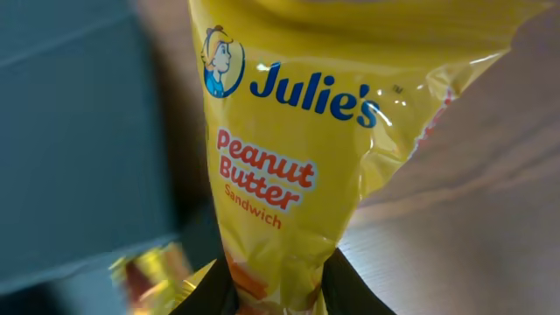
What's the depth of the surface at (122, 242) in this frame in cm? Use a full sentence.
The distance from the camera to the surface at (122, 242) is 18.4 cm.
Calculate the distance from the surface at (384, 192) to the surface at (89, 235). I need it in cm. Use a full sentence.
The real-world distance between the surface at (384, 192) and the surface at (89, 235) is approximately 22.8 cm.
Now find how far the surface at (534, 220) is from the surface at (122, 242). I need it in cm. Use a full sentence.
The direct distance between the surface at (122, 242) and the surface at (534, 220) works out to 33.0 cm.
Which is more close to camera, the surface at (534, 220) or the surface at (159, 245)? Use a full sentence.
Of the surface at (159, 245) and the surface at (534, 220), the one nearer the lens is the surface at (159, 245).
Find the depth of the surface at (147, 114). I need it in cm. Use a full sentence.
Seen from the camera, the surface at (147, 114) lies at a depth of 20.2 cm.
